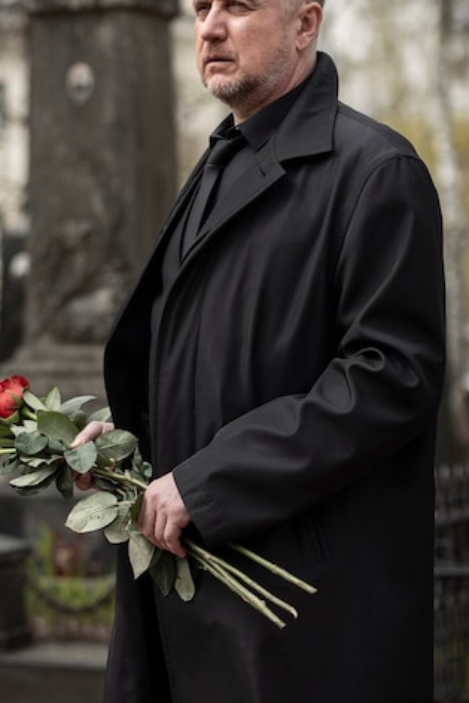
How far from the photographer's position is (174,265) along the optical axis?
311 cm

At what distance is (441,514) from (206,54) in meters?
3.72

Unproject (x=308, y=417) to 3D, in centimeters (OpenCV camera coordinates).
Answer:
(13, 12, 271)

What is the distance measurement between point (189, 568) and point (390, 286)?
652 millimetres

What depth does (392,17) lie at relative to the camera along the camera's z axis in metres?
27.0

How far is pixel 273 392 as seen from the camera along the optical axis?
2861 millimetres

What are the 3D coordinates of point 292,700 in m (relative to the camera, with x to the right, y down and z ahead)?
(0.10, 0.62, 2.77)

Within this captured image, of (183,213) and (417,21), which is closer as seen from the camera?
(183,213)

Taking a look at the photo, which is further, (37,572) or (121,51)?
(121,51)

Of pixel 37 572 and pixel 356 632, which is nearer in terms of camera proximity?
pixel 356 632

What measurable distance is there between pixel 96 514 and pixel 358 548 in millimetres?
514

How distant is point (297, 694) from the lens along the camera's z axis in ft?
9.10

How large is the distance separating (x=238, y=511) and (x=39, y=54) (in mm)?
6274

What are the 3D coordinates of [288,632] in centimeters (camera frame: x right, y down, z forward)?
(10, 50, 279)

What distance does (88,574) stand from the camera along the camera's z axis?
737 cm

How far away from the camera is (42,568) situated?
7186 millimetres

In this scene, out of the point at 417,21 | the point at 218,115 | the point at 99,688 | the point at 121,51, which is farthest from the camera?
the point at 218,115

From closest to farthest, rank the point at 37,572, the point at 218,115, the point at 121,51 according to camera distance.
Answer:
the point at 37,572, the point at 121,51, the point at 218,115

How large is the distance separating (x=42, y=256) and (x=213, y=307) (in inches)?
230

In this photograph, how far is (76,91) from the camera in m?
8.53

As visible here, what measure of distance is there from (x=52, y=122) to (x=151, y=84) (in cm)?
59

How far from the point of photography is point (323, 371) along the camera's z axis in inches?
111

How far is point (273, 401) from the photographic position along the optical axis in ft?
9.16
